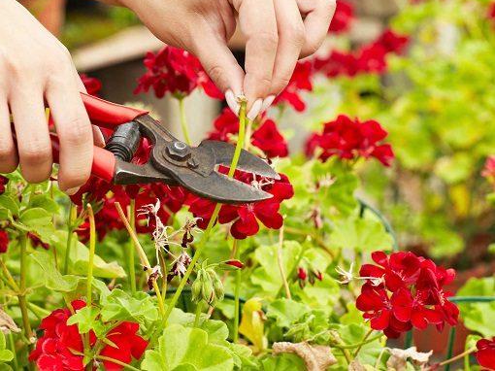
The real width of the plant stem located at (212, 218) is roughly 0.4 cm.
In the real world, the longest dimension of the plant stem located at (212, 218) is about 13.5 cm.
From where the picture was taken, the pruning shears are about 80.1 cm away.
The depth at the plant stem located at (212, 218) is 79.7 cm.
